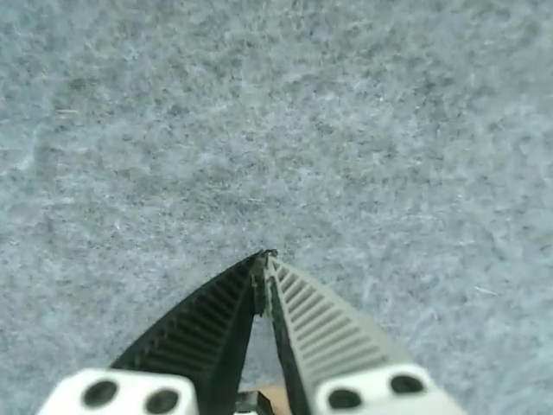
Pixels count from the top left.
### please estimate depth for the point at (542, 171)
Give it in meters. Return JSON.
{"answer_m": 0.118}

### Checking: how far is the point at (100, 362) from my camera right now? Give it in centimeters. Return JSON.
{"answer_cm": 15.6}

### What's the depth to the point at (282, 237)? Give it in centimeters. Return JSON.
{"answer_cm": 13.1}

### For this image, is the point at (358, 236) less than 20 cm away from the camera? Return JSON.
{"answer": true}

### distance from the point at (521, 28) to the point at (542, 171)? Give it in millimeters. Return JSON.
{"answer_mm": 42}

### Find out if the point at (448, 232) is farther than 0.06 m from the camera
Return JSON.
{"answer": true}

